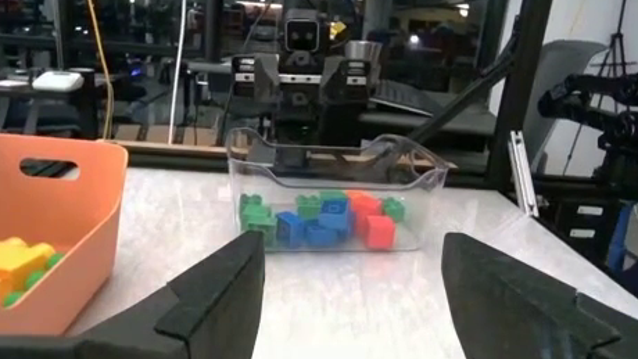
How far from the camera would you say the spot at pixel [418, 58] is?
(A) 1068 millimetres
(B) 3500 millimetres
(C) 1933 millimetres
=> B
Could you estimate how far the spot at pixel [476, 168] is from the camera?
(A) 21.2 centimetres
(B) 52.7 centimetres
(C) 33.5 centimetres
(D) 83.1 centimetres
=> D
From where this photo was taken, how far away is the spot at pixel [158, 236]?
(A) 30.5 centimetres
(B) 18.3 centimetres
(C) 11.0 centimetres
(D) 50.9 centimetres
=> D
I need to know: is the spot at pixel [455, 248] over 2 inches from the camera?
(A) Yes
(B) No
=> A
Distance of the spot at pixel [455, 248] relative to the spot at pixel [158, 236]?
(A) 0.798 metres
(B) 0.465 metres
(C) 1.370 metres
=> B
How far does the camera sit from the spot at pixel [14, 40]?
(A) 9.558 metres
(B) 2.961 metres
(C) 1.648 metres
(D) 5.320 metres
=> B
